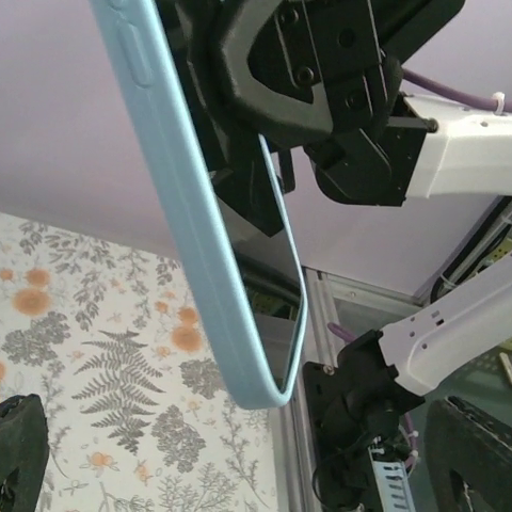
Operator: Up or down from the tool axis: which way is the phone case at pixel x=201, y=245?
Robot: In the gripper's own frame, the vertical direction toward the phone case at pixel x=201, y=245 is up.
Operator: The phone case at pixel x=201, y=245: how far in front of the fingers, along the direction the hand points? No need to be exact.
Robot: The axial distance from the jaws to the phone case at pixel x=201, y=245 is 0.02 m.
